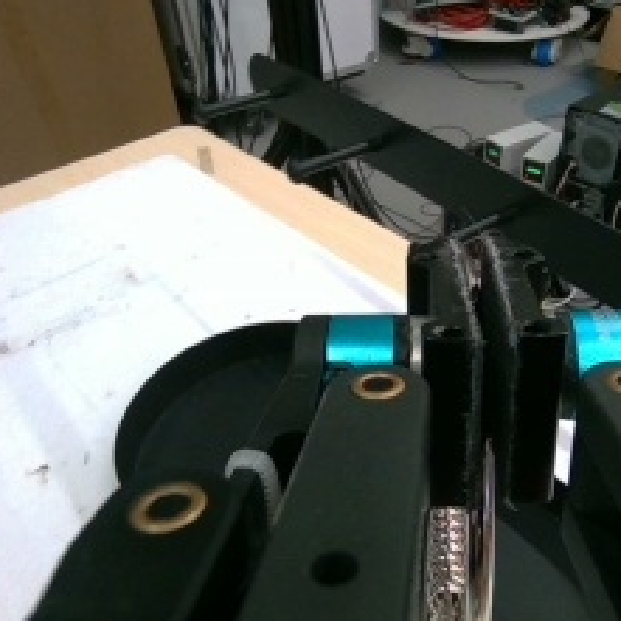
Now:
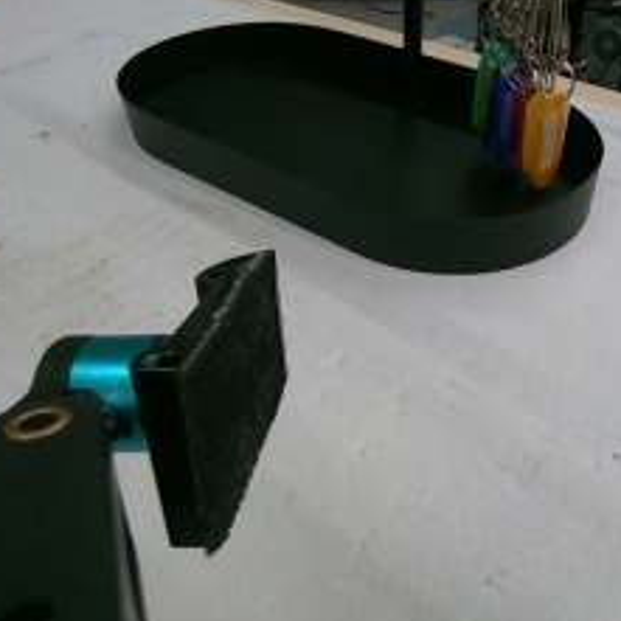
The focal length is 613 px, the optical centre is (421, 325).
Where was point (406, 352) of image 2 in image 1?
out of view
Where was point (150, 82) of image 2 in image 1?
[156, 405]
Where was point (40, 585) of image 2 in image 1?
on the gripper
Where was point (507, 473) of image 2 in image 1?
out of view
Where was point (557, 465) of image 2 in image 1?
out of view
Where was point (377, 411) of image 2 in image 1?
out of view
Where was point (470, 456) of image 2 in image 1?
out of view
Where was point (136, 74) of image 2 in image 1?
[145, 404]
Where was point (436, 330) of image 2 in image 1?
out of view
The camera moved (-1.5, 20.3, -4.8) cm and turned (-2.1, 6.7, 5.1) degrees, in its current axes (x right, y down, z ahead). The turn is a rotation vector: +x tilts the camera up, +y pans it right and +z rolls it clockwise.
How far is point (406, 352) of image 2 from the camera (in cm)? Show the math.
In image 1: out of view, so can't triangulate
Estimated depth ≈ 24.0 cm
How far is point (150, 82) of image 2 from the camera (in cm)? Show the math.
In image 1: (156, 405)
Lens distortion: small
Corrected for the turn = (156, 405) rotated by (2.1, -6.7, -5.1) degrees = (76, 414)
Shift in y = 414 - 82 = 332 px
Pixels from centre = 414 - 325 = 89 px
Depth = (focal length · move down - pixels from centre · move ahead) / shift = (613 · 20.3 - 89 · (-4.8)) / 332 = (12443.9 - (-427.2)) / 332 = 12871.1 / 332 = 38.8 cm
